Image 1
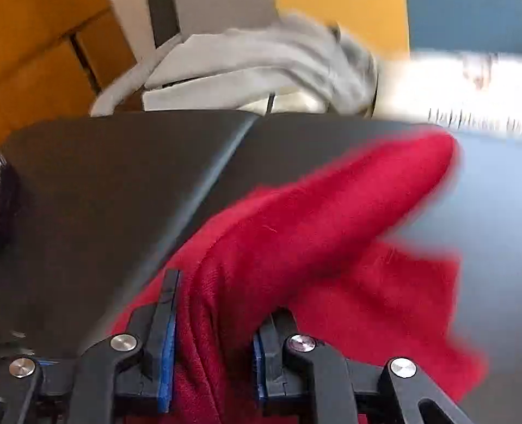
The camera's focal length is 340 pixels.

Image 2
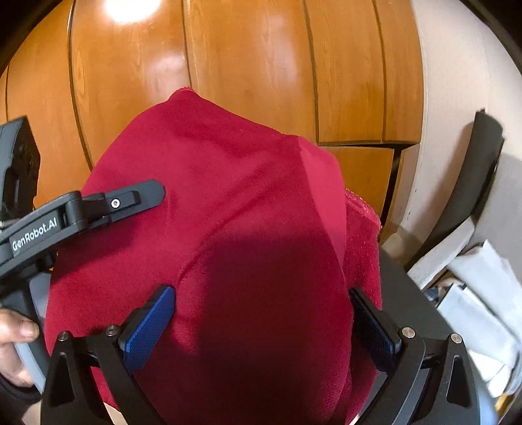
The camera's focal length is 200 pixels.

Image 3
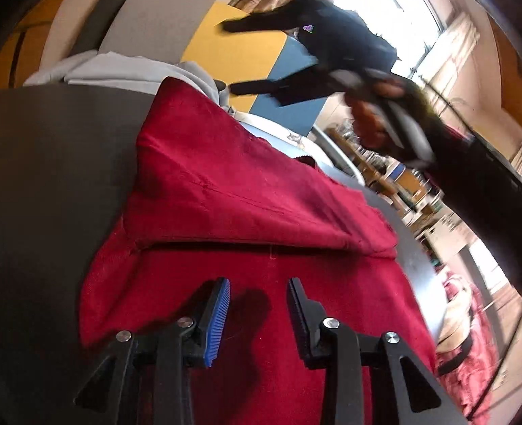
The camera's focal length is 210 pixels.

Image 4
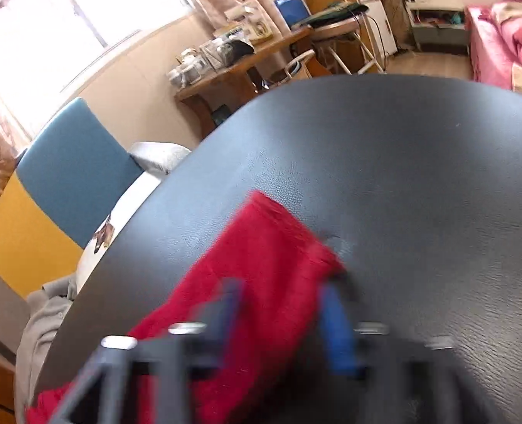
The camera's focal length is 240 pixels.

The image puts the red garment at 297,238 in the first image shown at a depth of 0.094 m.
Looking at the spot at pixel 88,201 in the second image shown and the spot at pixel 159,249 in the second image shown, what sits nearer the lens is the spot at pixel 88,201 in the second image shown.
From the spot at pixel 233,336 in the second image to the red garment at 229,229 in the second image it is 0.062 m.
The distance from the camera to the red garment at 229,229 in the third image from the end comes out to 0.120 m.
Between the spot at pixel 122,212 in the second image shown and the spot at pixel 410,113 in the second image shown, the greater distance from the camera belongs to the spot at pixel 410,113 in the second image shown.
